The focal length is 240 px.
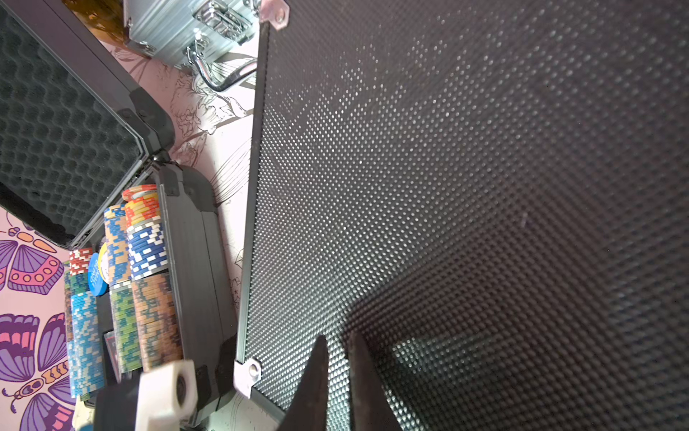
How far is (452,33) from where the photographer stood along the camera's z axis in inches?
3.13

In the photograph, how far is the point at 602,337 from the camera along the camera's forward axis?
6.3 cm

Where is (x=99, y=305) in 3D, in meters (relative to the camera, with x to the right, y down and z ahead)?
(-0.303, 0.111, 0.306)

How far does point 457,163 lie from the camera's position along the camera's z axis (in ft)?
0.26

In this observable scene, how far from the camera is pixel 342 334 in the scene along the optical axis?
10.2cm

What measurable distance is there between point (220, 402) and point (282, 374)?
125 millimetres

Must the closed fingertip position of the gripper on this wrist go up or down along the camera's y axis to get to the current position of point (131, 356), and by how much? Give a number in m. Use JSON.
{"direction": "down", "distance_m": 0.071}

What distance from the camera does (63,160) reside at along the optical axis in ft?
0.96

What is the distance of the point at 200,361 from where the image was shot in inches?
7.62

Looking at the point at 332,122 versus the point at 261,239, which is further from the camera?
the point at 261,239

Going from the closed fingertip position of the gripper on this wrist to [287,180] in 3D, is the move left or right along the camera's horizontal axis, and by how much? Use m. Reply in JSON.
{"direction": "left", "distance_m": 0.026}

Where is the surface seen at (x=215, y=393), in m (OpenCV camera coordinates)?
(-0.099, 0.136, 0.193)

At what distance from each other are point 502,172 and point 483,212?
0.01 metres

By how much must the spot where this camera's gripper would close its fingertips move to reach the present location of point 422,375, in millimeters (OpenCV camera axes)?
(29, 3, -10)

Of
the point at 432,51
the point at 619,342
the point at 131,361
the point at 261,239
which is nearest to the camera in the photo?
the point at 619,342

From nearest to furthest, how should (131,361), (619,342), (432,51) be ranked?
(619,342) → (432,51) → (131,361)

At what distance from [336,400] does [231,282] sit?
0.17 meters

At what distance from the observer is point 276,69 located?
4.78 inches

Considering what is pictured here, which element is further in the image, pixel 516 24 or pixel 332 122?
pixel 332 122

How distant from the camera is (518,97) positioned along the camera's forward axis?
0.233 ft

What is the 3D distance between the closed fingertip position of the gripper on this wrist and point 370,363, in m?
0.02

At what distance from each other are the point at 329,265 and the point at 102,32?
43.1 centimetres

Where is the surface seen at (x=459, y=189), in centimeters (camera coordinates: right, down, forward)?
(3.9, -0.7, 7.9)

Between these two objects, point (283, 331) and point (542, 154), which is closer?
point (542, 154)

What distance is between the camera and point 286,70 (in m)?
0.12

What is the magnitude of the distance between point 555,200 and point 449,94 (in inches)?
1.69
